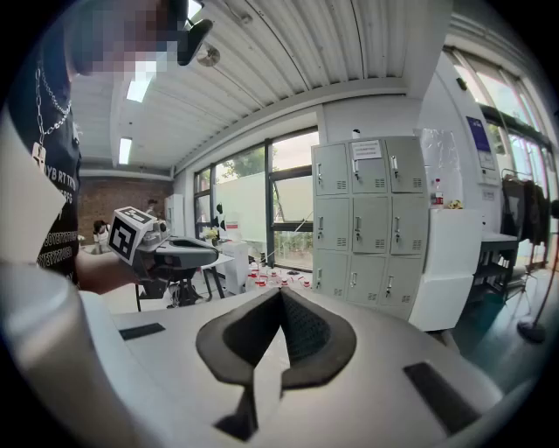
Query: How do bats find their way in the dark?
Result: Many bats use echolocation, making high-pitched calls and listening for the echoes.
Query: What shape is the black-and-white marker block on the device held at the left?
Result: Roughly a cube
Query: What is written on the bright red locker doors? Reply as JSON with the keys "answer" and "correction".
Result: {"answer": null, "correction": "The locker doors are pale grey, not bright red."}
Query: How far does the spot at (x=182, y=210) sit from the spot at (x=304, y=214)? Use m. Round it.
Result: 3.5 metres
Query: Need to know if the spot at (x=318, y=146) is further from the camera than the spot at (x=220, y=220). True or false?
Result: false
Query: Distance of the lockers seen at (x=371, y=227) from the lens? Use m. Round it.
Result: 0.9 metres
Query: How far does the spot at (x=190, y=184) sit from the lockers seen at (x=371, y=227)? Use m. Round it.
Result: 4.5 metres
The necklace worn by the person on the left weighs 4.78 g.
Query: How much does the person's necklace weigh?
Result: 4.78 g
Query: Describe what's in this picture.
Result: A wide-angle view from a gripper shows a room with a white surface in front, a person on the left holding another device, large windows, and a bank of metal lockers.
